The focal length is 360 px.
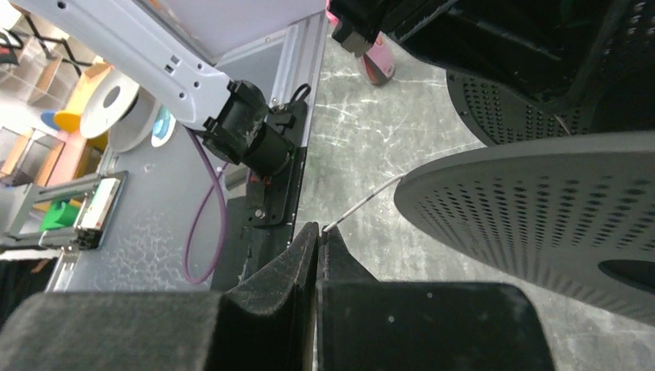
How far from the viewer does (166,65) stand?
34.3cm

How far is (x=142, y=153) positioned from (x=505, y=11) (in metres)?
0.768

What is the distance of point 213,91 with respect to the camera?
1.244ft

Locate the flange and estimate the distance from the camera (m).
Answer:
[555, 214], 0.087 m

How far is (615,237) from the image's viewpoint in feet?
0.286

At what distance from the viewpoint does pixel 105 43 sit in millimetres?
308

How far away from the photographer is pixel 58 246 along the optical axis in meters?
0.728

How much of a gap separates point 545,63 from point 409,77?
0.368 metres

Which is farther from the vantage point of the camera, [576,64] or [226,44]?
[226,44]

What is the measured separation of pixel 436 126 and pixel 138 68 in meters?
0.317

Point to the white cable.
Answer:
(359,204)

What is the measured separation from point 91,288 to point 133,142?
0.303 meters

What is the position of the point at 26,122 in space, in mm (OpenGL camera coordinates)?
(-1784, 373, -2124)

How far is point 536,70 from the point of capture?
0.121 m

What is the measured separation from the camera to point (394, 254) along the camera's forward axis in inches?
14.72

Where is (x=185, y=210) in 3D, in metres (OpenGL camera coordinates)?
(-0.232, -0.040, -0.583)

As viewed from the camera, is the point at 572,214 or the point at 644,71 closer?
the point at 572,214

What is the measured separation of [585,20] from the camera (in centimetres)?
9.8

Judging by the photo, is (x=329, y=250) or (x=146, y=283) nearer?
(x=329, y=250)
